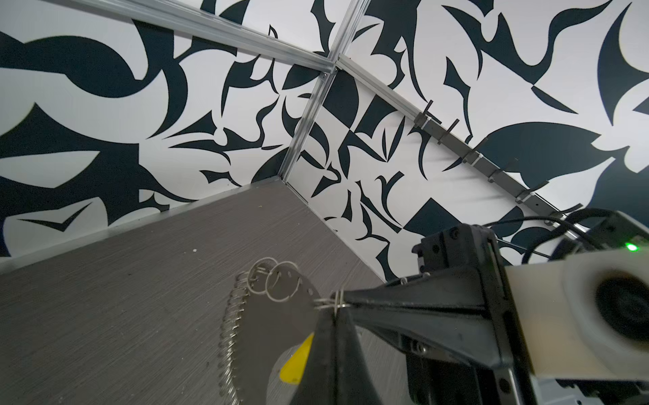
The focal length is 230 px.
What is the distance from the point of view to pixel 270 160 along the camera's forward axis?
2.666 ft

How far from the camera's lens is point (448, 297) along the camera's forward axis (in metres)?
0.12

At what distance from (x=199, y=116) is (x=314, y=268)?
0.46 metres

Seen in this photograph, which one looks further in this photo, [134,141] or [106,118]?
[134,141]

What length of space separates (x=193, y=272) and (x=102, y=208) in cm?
20.9

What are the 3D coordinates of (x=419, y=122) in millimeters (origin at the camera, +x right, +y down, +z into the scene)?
(236, -181, 616)

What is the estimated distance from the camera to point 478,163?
0.58m

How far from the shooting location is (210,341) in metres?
0.42

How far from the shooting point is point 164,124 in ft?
1.47

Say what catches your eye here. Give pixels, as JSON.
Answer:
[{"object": "keyring", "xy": [277, 283]}]

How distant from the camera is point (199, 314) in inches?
17.28

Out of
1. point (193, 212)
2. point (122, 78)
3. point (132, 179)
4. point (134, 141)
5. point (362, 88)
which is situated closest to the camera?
point (122, 78)

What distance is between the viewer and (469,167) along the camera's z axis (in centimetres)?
61.3

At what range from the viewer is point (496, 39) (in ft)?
1.72

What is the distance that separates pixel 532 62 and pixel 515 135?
15.0 centimetres

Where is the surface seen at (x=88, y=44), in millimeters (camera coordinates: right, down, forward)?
(-329, -187, 304)

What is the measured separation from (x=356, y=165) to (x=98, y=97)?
24.23 inches

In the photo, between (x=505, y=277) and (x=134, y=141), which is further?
(x=134, y=141)
